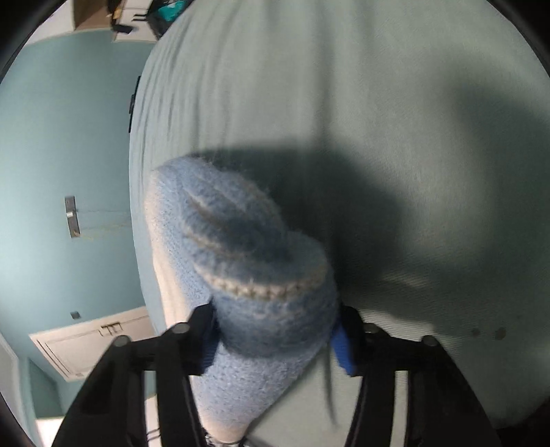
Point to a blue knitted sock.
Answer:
(248, 261)

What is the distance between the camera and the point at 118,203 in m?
1.380

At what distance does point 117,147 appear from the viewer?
1.165m

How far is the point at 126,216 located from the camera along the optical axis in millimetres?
1477

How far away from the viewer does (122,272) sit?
64.02 inches

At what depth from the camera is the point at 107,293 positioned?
155.8 centimetres

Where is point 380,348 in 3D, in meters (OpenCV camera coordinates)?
(0.040, 0.044, 0.065)

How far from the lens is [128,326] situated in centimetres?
175.3

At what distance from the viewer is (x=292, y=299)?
8.1cm

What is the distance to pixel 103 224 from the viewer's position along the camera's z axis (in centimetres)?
134.7

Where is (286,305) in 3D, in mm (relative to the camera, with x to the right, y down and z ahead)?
(4, 29, 81)
